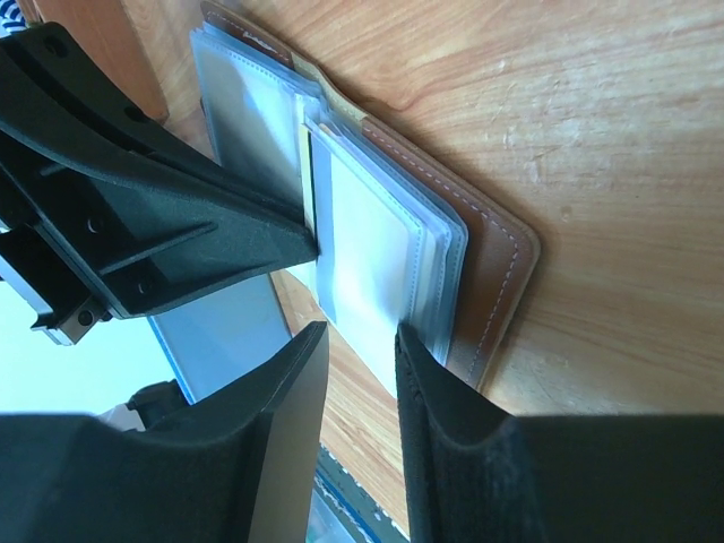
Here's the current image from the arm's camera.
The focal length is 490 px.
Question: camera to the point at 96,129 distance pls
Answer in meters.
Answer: 0.173 m from the camera.

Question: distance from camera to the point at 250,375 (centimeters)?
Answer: Maybe 10.1 cm.

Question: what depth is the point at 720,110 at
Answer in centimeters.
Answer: It's about 6.2 cm away.

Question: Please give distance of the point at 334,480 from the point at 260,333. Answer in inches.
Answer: 7.5 in or so.

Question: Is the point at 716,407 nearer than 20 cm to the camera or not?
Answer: Yep

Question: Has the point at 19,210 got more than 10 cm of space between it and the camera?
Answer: Yep

